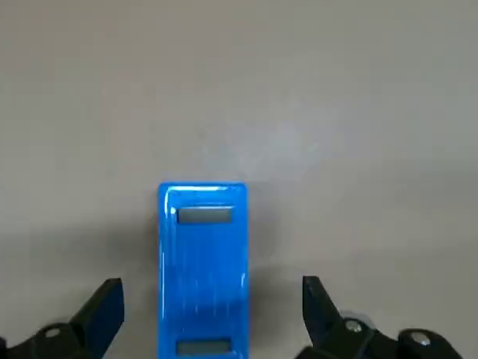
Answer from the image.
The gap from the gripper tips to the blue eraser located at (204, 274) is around 15mm.
